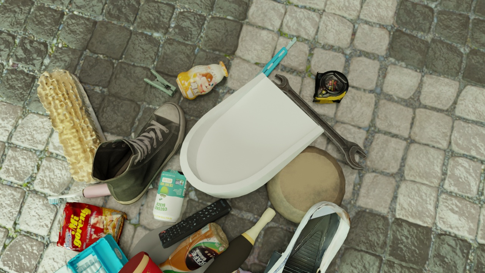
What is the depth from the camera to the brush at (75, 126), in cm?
74.1
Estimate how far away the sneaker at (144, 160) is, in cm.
68.6
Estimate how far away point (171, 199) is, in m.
0.678
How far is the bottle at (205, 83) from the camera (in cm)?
75.2
